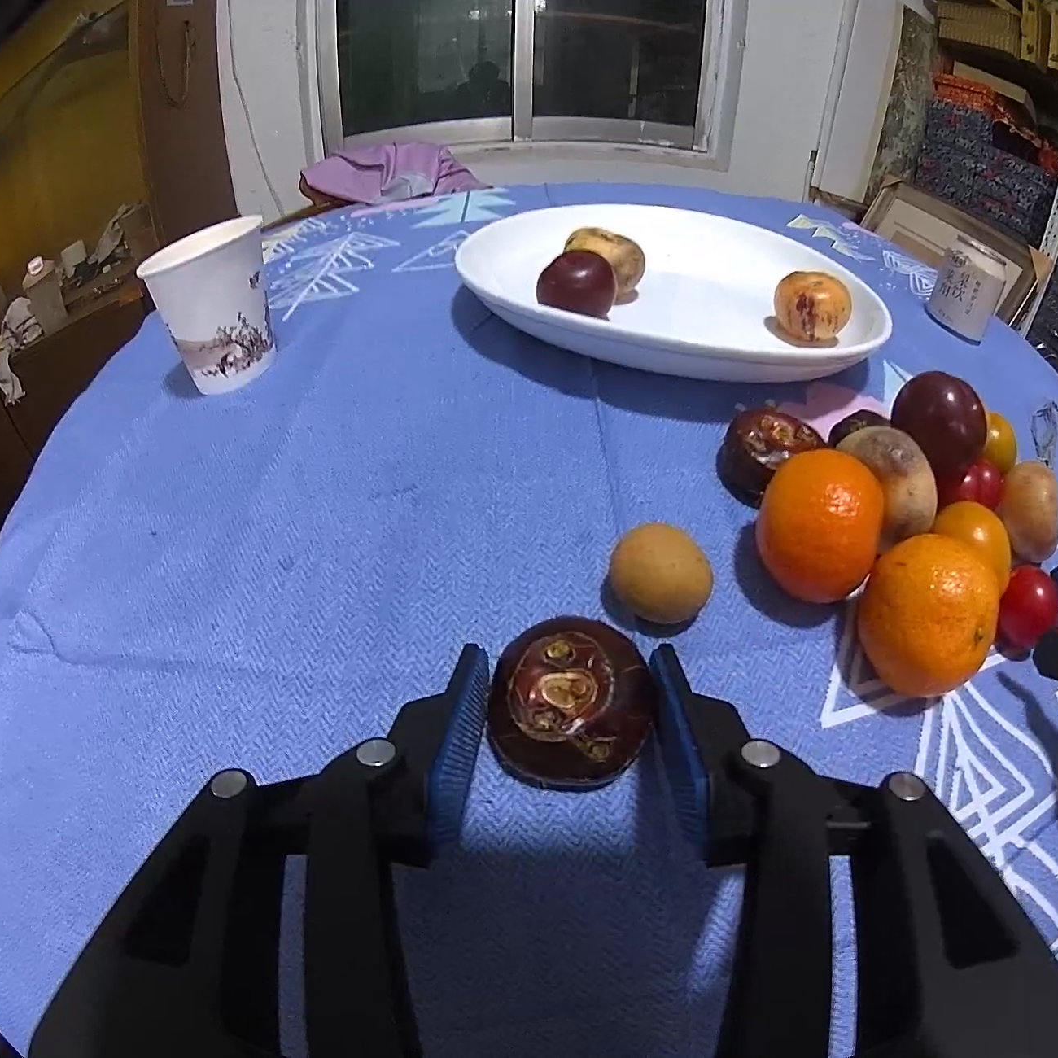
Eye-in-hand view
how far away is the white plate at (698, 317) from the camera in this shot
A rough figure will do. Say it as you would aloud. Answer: twenty-six centimetres
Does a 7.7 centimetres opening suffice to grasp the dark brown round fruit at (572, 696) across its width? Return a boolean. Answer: true
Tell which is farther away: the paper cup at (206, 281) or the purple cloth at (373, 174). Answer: the purple cloth
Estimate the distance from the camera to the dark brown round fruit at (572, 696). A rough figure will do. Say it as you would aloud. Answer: ten centimetres
